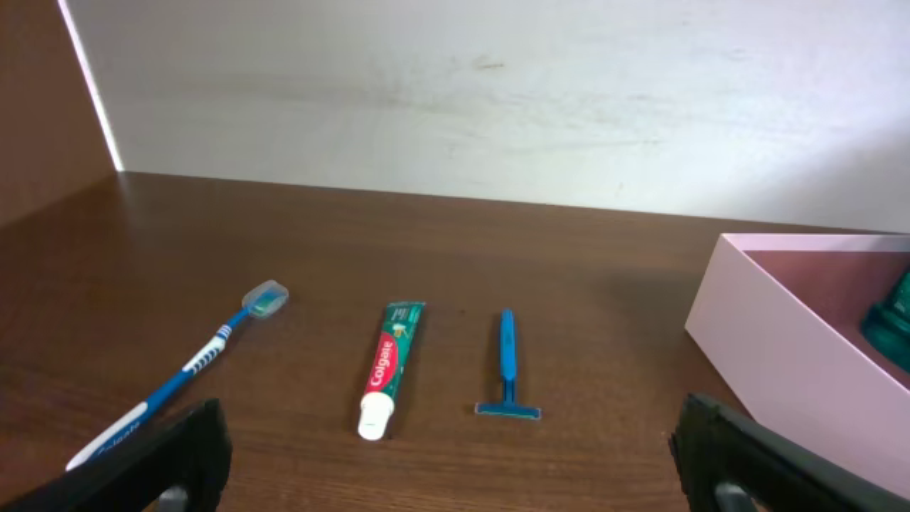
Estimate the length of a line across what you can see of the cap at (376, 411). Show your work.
Real size ≈ 2.8 cm
Edge pixels: (372, 440), (379, 392)
Apparent size = sqrt((379 - 372)^2 + (440 - 392)^2) = 49 px
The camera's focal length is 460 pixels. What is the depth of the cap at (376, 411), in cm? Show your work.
Distance from the camera = focal length * real size / apparent size = 460 * 2.8 / 49 = 26.3 cm
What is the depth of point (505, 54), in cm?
53.2
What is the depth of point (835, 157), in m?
0.555
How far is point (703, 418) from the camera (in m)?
0.086
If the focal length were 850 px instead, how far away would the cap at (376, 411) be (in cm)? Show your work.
Distance from the camera = focal length * real size / apparent size = 850 * 2.8 / 49 = 48.6 cm
